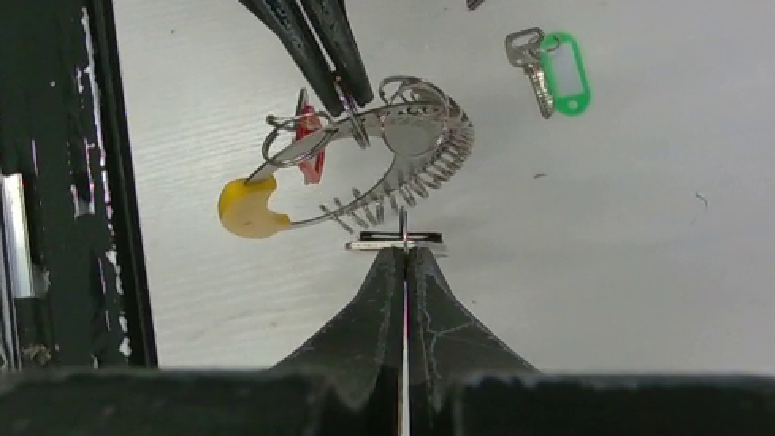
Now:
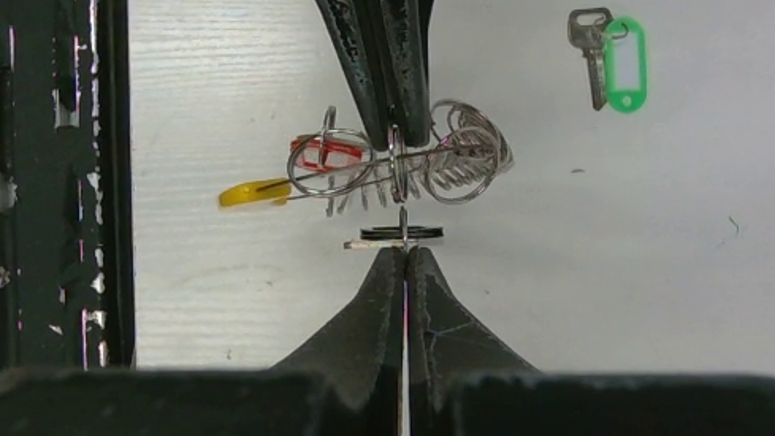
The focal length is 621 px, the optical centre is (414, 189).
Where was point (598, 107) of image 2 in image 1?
[547, 115]
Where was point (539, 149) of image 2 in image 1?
[500, 163]
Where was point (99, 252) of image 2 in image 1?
[122, 319]
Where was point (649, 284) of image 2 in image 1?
[629, 270]
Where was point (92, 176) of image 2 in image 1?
[110, 254]
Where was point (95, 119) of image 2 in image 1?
[108, 204]
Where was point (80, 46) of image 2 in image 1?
[89, 146]
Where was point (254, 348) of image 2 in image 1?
hidden
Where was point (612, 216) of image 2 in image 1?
[580, 211]
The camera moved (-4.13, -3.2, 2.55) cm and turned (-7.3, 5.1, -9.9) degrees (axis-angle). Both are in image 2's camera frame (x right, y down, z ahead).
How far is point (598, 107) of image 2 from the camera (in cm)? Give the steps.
Same point in image 1: (547, 115)
Lens distortion: small
With the camera's turn undone = (547, 115) rotated by (7.3, -5.1, 9.9) degrees = (510, 55)
Disparity in x = 510 - 598 = -88 px
Pixels from centre = 510 - 414 = 96 px
Depth = (focal length * move right - pixels from centre * move ahead) / disparity = (621 * (-4.13) - 96 * 2.55) / (-88) = (-2564.73 - 244.8) / (-88) = -2809.53 / (-88) = 31.9 cm
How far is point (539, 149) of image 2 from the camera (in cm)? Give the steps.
Same point in image 1: (500, 163)
Lens distortion: small
With the camera's turn undone = (500, 163) rotated by (7.3, -5.1, 9.9) degrees = (455, 94)
Disparity in x = 455 - 539 = -84 px
Pixels from centre = 455 - 414 = 41 px
Depth = (focal length * move right - pixels from centre * move ahead) / disparity = (621 * (-4.13) - 41 * 2.55) / (-84) = (-2564.73 - 104.55) / (-84) = -2669.28 / (-84) = 31.8 cm
